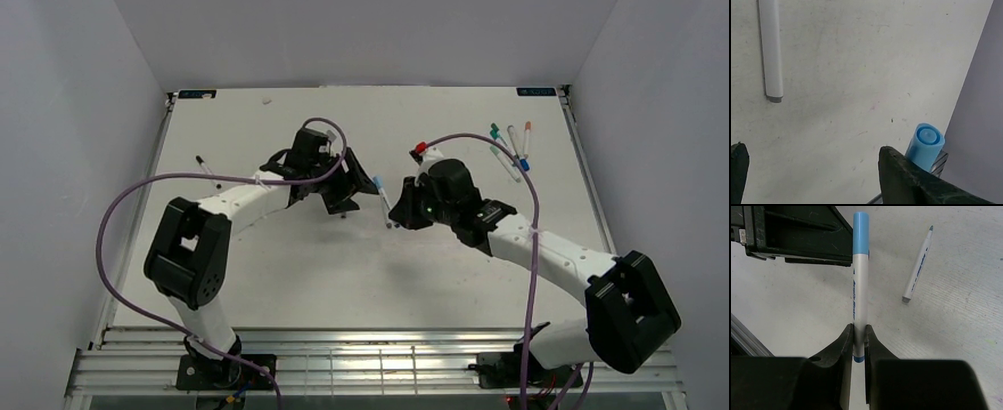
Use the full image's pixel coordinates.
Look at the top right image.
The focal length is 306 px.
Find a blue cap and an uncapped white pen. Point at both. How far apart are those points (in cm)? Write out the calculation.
Blue cap: at (924, 146), depth: about 12.0 cm
Uncapped white pen: at (769, 22), depth: about 20.3 cm
Difference across the image: about 10.7 cm
Depth difference = 20.3 - 12.0 = 8.3 cm
Straight-line distance = sqrt(difference across the image^2 + depth difference^2) = sqrt(10.7^2 + 8.3^2) = 13.5 cm
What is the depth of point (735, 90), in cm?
21.7
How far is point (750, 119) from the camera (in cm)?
23.8
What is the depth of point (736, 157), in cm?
13.2
